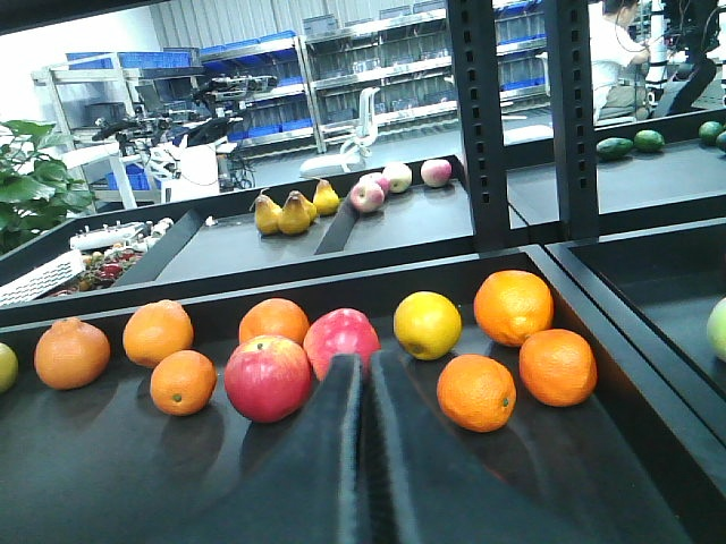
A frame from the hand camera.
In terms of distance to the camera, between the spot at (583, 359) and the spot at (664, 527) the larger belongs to the spot at (583, 359).
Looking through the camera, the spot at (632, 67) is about 2.98 meters away.
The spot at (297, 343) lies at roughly 0.72 meters from the camera.
